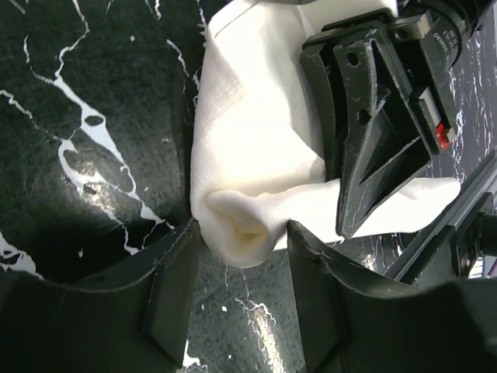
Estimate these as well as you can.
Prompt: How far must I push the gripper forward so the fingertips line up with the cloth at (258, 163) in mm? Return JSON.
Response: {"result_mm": 44}

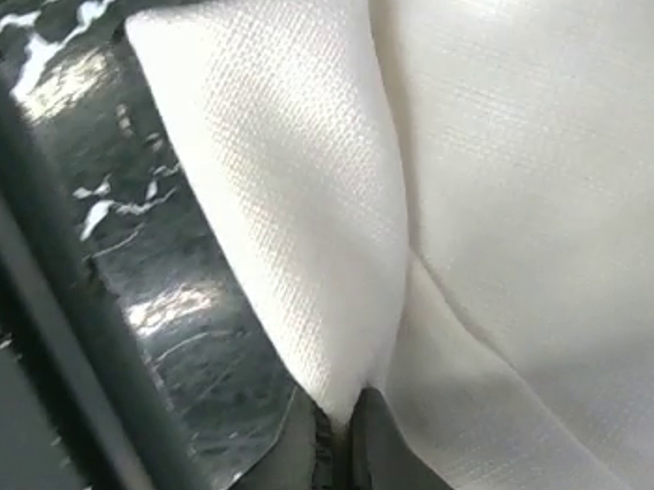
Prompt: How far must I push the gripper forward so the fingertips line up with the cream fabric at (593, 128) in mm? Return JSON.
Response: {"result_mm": 19}

